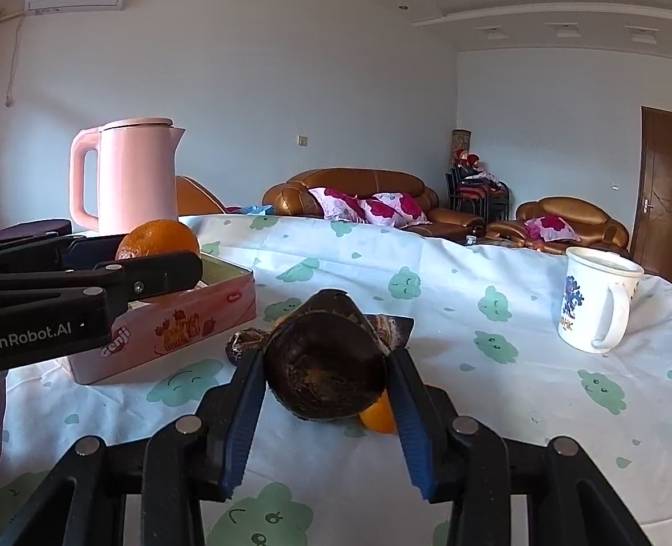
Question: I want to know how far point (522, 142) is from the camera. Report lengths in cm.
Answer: 370.9cm from the camera.

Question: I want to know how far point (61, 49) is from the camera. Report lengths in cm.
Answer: 150.4cm from the camera.

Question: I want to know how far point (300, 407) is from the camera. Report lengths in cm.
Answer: 11.0cm from the camera.

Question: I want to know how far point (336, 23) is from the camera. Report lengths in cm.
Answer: 285.3cm from the camera.

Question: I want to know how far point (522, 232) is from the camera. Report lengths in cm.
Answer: 308.1cm from the camera.

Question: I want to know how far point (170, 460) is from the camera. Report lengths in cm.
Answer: 6.0cm from the camera.

